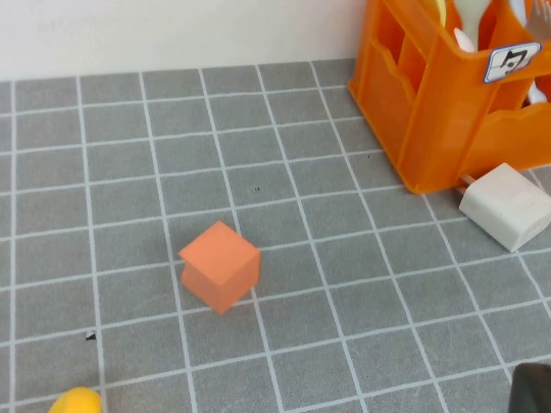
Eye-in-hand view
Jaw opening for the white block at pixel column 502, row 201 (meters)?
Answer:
0.061
